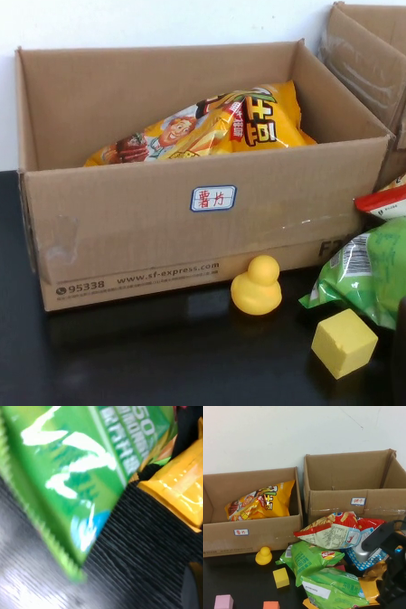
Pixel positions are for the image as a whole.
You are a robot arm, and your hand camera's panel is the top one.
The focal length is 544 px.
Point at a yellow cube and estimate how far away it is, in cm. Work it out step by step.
Position in the image: (342, 341)
Endpoints: (325, 319), (363, 366)
Size in pixels = √((363 − 325)² + (366 − 319)²) = 60 px
Physical size ≈ 5.1 cm
Depth = focal length × physical size / size in pixels = 544 × 5.1 / 60 = 46.2 cm
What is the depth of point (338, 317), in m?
0.47
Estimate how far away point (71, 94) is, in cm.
59.1
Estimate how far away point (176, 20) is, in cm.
59.7
